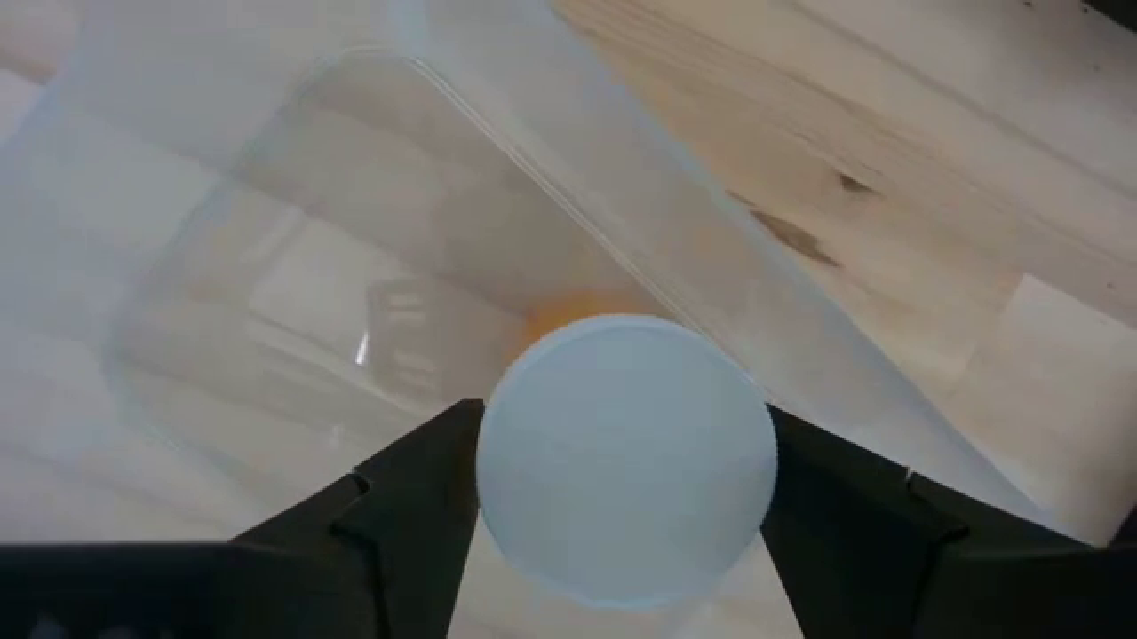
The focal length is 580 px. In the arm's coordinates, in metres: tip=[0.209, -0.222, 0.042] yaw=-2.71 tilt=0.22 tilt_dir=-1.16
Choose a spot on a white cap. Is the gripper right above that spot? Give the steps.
White cap: pixel (508, 474)
Spot straight below the gripper: (621, 422)
Error right in the picture ≈ -0.018 m
Error up in the picture ≈ 0.001 m
Picture right, in the arm's axes = (cos(yaw), sin(yaw)) = (cos(-2.71), sin(-2.71)) = (-0.908, -0.418)
Picture up, in the arm's axes = (-sin(yaw), cos(yaw)) = (0.418, -0.908)
Move = error right × picture right + error up × picture up = -0.018 × (-0.908, -0.418) + 0.001 × (0.418, -0.908) = (0.017, 0.007) m
Goal = tip + move = (0.209, -0.222) + (0.017, 0.007) = (0.226, -0.215) m
Distance to move = √(0.017² + 0.007²) = 0.018 m
Lined up (within 0.02 m)? 0.018 < 0.02, so yes
